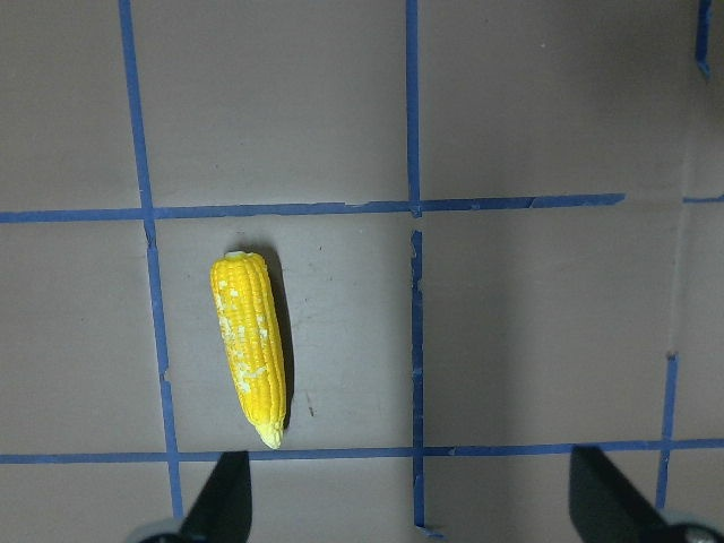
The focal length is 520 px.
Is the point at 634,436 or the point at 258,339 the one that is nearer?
the point at 258,339

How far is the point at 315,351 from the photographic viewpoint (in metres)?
0.49

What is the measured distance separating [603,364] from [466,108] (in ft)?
0.88

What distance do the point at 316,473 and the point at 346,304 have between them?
17.4 centimetres

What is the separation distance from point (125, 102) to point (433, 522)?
1.597ft

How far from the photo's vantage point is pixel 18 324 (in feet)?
1.60

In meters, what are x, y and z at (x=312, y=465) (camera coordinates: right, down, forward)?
(-0.051, 0.188, 0.513)

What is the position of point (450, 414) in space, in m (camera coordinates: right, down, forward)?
(0.082, 0.135, 0.502)

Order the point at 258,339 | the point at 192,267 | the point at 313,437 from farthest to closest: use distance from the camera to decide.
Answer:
the point at 313,437
the point at 192,267
the point at 258,339

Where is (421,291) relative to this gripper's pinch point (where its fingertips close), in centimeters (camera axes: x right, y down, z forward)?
(3.9, -4.1, 31.9)

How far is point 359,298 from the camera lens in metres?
0.48

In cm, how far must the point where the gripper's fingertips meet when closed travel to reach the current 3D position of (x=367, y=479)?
38.4

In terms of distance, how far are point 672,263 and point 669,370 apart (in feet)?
0.34

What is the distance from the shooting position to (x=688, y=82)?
442 millimetres

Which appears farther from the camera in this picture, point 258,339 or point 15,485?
point 15,485

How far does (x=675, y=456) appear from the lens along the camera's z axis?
1.668 ft

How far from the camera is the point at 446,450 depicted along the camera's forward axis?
50.9cm

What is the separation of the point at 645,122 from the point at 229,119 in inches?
14.06

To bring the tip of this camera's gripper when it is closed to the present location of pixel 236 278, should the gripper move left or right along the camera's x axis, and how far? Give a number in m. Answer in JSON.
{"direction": "left", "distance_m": 0.118}

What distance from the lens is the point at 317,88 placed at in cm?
44.6

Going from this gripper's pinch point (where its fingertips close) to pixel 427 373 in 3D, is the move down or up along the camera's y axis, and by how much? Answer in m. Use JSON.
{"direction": "down", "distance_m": 0.037}

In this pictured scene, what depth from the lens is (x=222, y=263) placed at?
17.23 inches

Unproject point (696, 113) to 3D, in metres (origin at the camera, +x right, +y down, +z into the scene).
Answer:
(0.283, -0.137, 0.447)

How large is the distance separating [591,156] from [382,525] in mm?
402

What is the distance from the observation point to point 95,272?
477mm

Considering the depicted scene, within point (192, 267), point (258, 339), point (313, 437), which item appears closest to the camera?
point (258, 339)

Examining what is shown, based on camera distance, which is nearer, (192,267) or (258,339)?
(258,339)
